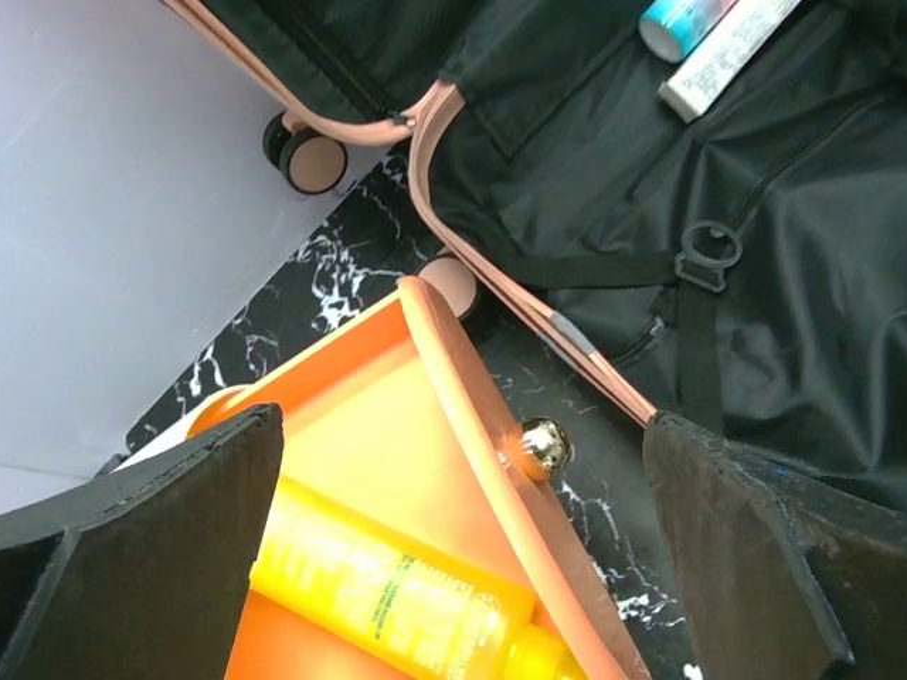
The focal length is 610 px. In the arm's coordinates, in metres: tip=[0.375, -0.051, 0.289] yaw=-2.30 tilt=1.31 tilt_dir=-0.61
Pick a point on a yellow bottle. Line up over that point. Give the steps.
Yellow bottle: at (430, 612)
Spot straight below the gripper: (523, 459)
Gap right in the image: about -0.042 m
Gap up in the image: about -0.044 m
Image right, in the arm's axes = (cos(yaw), sin(yaw)) = (cos(-2.30), sin(-2.30)) = (-0.666, -0.746)
Image up, in the arm's axes = (-sin(yaw), cos(yaw)) = (0.746, -0.666)
Move = gap right * image right + gap up * image up = -0.042 * (-0.666, -0.746) + (-0.044) * (0.746, -0.666) = (-0.005, 0.061) m
Target = tip + move = (0.375, -0.051) + (-0.005, 0.061) = (0.370, 0.010) m
Distance to move = sqrt((-0.005)^2 + 0.061^2) = 0.061 m
Lined up to begin with (within 0.02 m)? 0.061 >= 0.02, so no
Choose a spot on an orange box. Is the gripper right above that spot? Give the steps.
Orange box: at (400, 424)
Spot straight below the gripper: (523, 459)
Gap right in the image: about -0.072 m
Gap up in the image: about 0.031 m
Image right, in the arm's axes = (cos(yaw), sin(yaw)) = (cos(-2.30), sin(-2.30)) = (-0.666, -0.746)
Image up, in the arm's axes = (-sin(yaw), cos(yaw)) = (0.746, -0.666)
Move = gap right * image right + gap up * image up = -0.072 * (-0.666, -0.746) + 0.031 * (0.746, -0.666) = (0.071, 0.033) m
Target = tip + move = (0.375, -0.051) + (0.071, 0.033) = (0.446, -0.018) m
Distance to move = sqrt(0.071^2 + 0.033^2) = 0.078 m
Lined up (within 0.02 m)? 0.078 >= 0.02, so no
